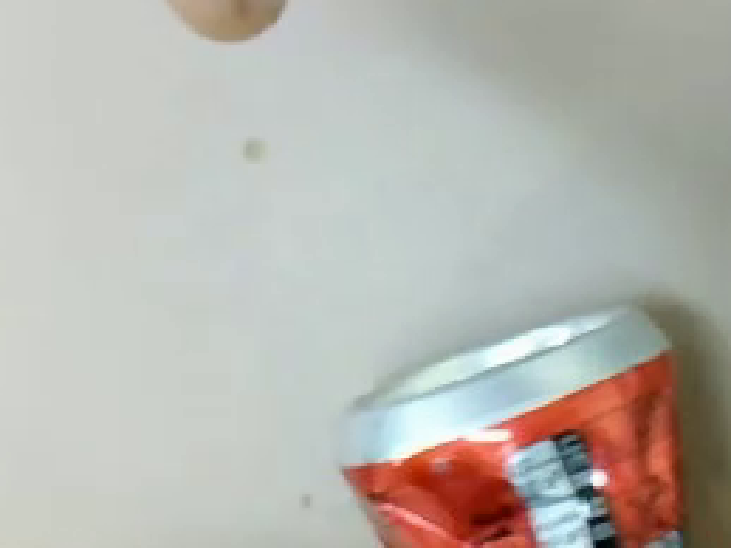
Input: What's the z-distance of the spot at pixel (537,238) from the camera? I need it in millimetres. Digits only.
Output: 166
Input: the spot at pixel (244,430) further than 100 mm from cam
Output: yes
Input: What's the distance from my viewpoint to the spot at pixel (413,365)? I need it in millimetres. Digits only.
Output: 172
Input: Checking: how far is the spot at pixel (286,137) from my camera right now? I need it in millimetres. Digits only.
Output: 176
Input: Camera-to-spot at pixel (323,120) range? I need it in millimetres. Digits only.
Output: 174
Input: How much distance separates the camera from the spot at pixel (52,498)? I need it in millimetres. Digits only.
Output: 190
